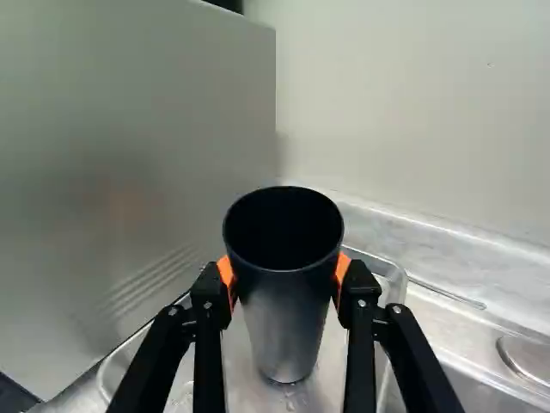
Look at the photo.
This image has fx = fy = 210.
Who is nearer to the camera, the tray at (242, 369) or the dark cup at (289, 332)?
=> The dark cup.
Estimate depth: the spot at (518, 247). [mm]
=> 257 mm.
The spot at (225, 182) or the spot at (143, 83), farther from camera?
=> The spot at (225, 182).
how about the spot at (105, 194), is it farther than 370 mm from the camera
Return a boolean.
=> False
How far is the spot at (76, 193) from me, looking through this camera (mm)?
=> 145 mm.
